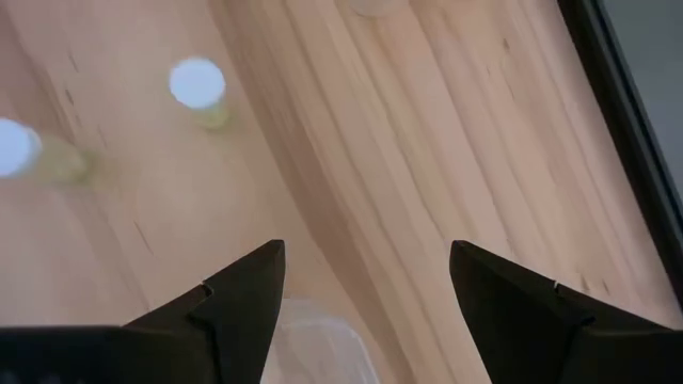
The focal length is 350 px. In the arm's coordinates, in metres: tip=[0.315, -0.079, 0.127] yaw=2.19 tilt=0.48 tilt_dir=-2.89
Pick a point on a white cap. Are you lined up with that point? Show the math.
White cap: at (195, 80)
Spot straight below the gripper: (320, 237)
Gap right in the picture ≈ -0.072 m
Gap up in the picture ≈ 0.080 m
Picture right, in the arm's axes = (cos(yaw), sin(yaw)) = (cos(2.19), sin(2.19)) = (-0.580, 0.814)
Picture up, in the arm's axes = (-sin(yaw), cos(yaw)) = (-0.814, -0.580)
Move = gap right × picture right + gap up × picture up = -0.072 × (-0.580, 0.814) + 0.080 × (-0.814, -0.580) = (-0.023, -0.105) m
Goal = tip + move = (0.315, -0.079) + (-0.023, -0.105) = (0.292, -0.184) m
Length of the move = √((-0.023)² + (-0.105)²) = 0.107 m
Lined up (within 0.02 m)? 0.107 ≥ 0.02, so no
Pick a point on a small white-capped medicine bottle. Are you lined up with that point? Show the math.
Small white-capped medicine bottle: at (38, 158)
Spot straight below the gripper: (320, 237)
Gap right in the picture ≈ -0.141 m
Gap up in the picture ≈ 0.039 m
Picture right, in the arm's axes = (cos(yaw), sin(yaw)) = (cos(2.19), sin(2.19)) = (-0.580, 0.814)
Picture up, in the arm's axes = (-sin(yaw), cos(yaw)) = (-0.814, -0.580)
Move = gap right × picture right + gap up × picture up = -0.141 × (-0.580, 0.814) + 0.039 × (-0.814, -0.580) = (0.050, -0.137) m
Goal = tip + move = (0.315, -0.079) + (0.050, -0.137) = (0.365, -0.216) m
Length of the move = √(0.050² + (-0.137)²) = 0.146 m
Lined up (within 0.02 m)? 0.146 ≥ 0.02, so no
